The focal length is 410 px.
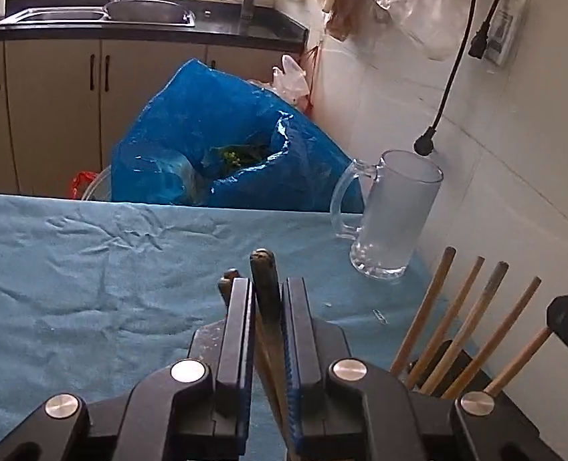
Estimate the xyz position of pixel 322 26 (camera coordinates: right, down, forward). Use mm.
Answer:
(128, -643, 1186)

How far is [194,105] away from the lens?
73.6 centimetres

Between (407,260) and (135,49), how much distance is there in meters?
1.154

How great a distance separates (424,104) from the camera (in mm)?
725

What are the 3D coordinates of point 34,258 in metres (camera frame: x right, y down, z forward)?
(-0.289, 0.040, 0.416)

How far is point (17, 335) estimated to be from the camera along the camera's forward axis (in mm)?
332

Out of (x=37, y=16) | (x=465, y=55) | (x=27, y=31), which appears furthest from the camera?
(x=37, y=16)

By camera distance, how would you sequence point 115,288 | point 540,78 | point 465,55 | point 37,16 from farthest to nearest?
point 37,16, point 465,55, point 540,78, point 115,288

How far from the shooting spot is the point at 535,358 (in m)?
0.474

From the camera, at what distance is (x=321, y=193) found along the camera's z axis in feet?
2.396

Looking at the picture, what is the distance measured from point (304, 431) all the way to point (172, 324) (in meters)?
0.353

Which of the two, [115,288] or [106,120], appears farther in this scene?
[106,120]

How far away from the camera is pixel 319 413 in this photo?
75 mm

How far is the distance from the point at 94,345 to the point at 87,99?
1195mm

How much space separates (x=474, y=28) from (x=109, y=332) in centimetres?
66.3

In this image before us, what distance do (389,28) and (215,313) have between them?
73.2 centimetres

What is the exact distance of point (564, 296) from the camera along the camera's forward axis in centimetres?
16.2

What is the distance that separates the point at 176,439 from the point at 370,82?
96.4cm

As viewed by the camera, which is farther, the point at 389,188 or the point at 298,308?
the point at 389,188

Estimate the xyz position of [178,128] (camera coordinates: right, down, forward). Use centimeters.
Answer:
(-19.7, -19.0, 73.8)

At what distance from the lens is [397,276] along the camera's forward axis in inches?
20.92

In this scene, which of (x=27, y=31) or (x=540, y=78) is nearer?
(x=540, y=78)

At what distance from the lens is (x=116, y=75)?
1252mm
